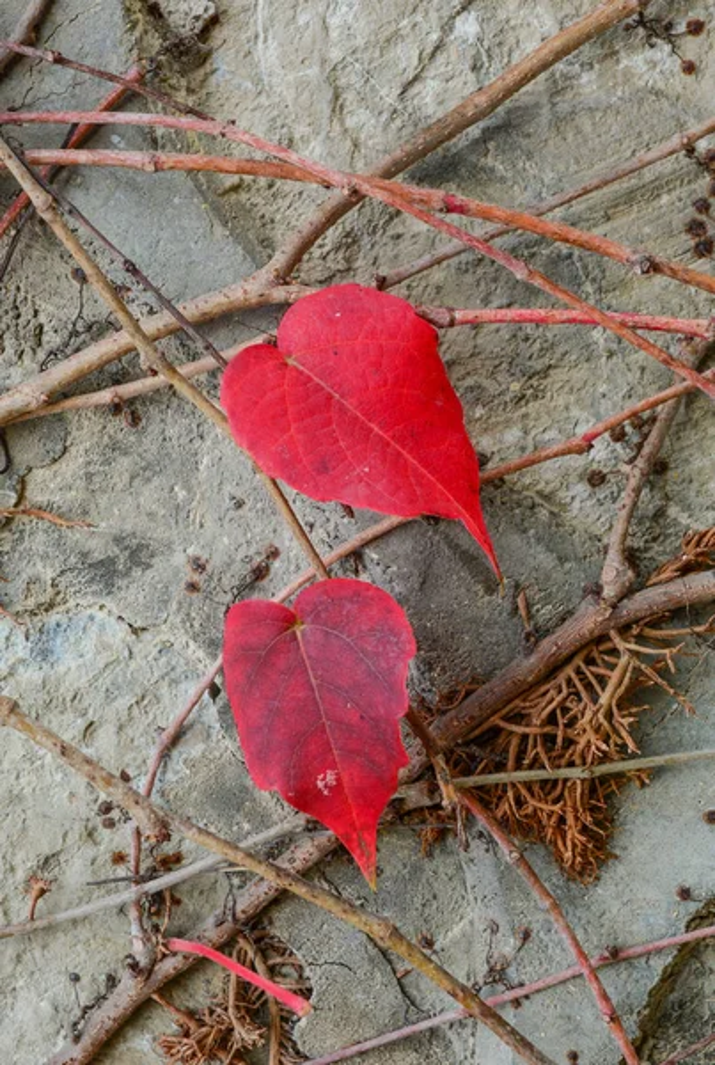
(1) Camera-to-point (x=699, y=524) range?
Solution: 0.367 m
(2) Which is nearer to the camera, would you say: point (x=456, y=859) or point (x=316, y=355)?
Solution: point (x=316, y=355)
(3) what is distance of the large red leaf at (x=323, y=703) to the camera
Solution: 0.325 m
(4) Where along the depth axis is the pink-toned stem at (x=556, y=920), counting from the camera?
Solution: 0.358 m
(5) depth of point (x=31, y=465)
Solution: 0.392 m
